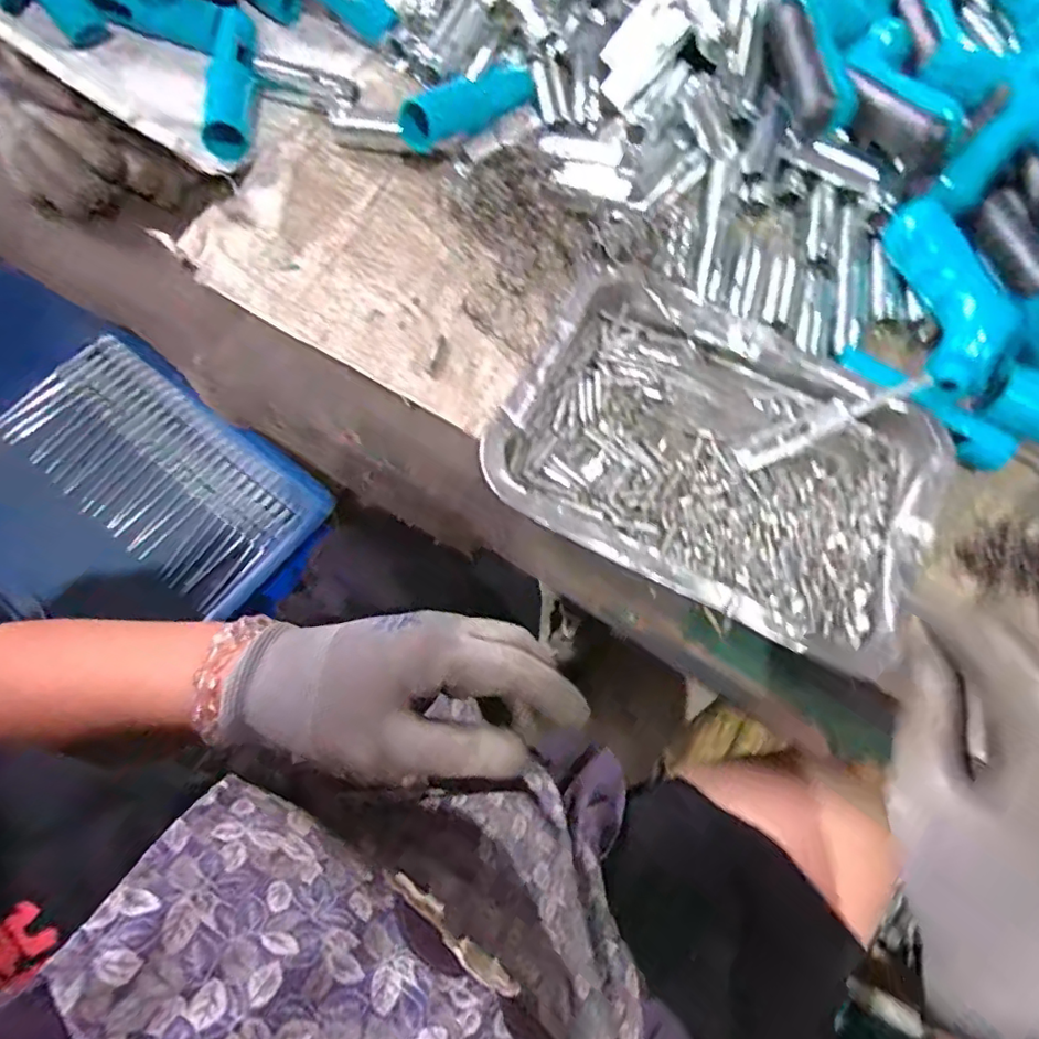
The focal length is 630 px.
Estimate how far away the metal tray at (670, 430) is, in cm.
37.8
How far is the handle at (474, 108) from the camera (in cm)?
44.9
